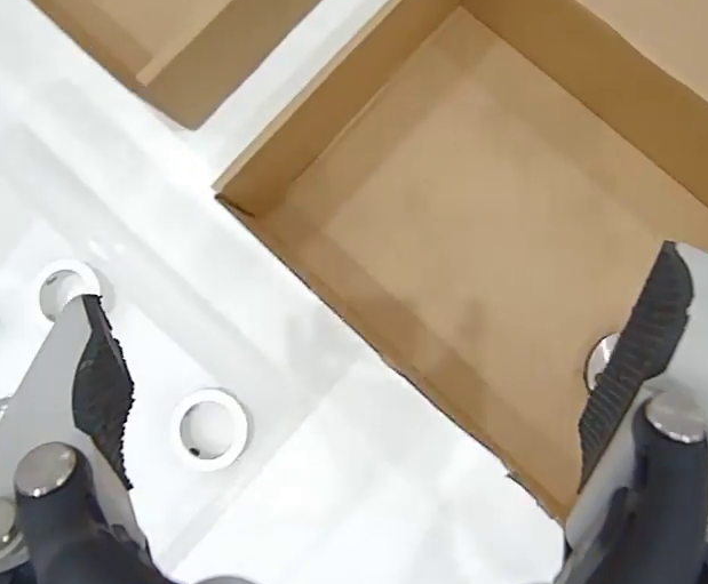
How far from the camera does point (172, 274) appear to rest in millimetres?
375

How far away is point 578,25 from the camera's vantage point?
299 millimetres

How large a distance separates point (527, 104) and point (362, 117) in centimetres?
11.1

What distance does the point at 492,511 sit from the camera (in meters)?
0.337

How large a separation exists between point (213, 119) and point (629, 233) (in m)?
0.288

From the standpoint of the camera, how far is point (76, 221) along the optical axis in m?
0.386

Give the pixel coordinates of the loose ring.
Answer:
[603, 359]

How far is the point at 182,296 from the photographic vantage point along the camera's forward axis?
1.222 ft

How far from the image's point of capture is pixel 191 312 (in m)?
0.371

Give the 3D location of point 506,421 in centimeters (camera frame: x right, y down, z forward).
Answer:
(9.0, 8.1, 33.7)

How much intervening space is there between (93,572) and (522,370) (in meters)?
0.300

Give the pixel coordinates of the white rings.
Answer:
(208, 429)

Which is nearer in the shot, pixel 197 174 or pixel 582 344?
pixel 582 344

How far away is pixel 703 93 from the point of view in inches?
10.80

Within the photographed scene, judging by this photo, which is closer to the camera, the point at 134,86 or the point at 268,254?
the point at 134,86

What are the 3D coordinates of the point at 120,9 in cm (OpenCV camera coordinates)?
(-17.1, -20.2, 39.3)

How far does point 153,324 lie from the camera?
1.225 ft

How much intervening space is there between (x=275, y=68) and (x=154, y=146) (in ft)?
0.324
